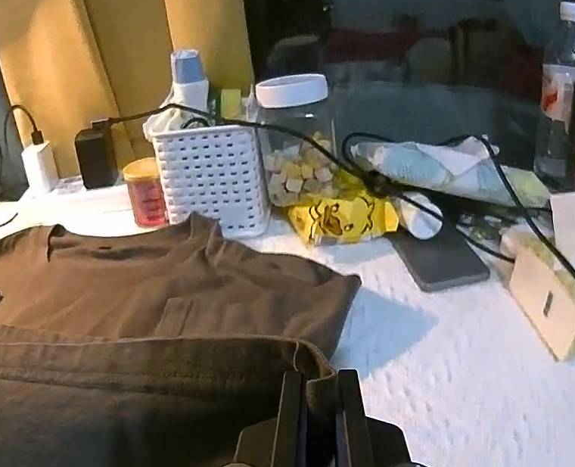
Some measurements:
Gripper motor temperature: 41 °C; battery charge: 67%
> i need the depth for the table @ 475,372
Reply in plain English.
27.8 centimeters.
> How far off is the shirt @ 142,289 from whoever took this picture? Reply in plain English.
The depth is 37.3 centimeters.
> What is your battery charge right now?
My battery charge is 67%.
> Distance of pixel 358,169 from the lens? Reply in plain English.
The camera is 41.2 centimeters from pixel 358,169.
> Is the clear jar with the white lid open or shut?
Shut, with its lid on.
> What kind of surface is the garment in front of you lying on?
It is lying on a flat, white surface.
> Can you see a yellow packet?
Yes, there is one.
